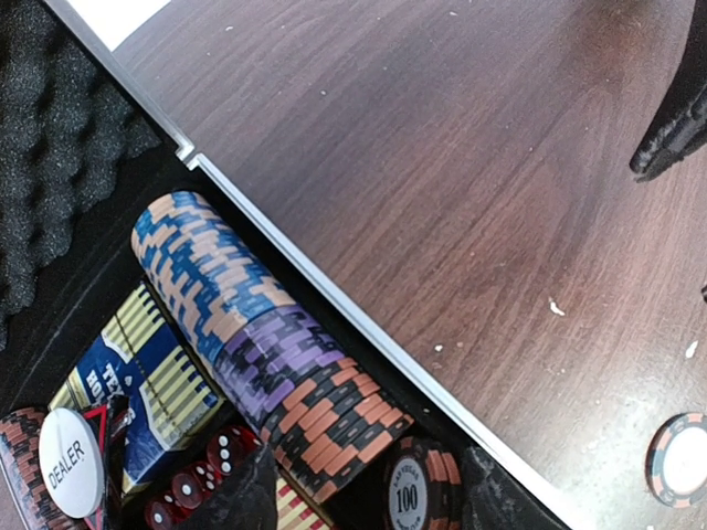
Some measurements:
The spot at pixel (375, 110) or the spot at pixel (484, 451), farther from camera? the spot at pixel (375, 110)
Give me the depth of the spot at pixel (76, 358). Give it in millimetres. 137 millimeters
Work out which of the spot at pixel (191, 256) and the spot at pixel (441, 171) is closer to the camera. the spot at pixel (191, 256)
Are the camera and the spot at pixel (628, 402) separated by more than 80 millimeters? yes
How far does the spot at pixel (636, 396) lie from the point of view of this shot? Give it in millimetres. 114 millimeters
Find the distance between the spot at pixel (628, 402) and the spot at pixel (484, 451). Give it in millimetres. 76 millimeters
